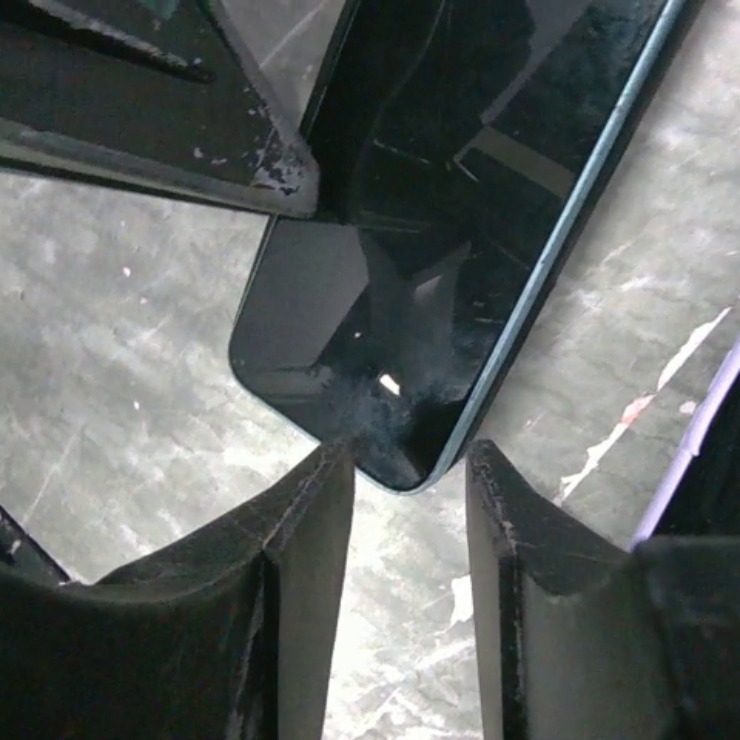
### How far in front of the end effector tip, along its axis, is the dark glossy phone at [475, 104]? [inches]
2.5 inches along the approach axis.

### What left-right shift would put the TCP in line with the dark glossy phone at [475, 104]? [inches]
Roughly 0.6 inches right.

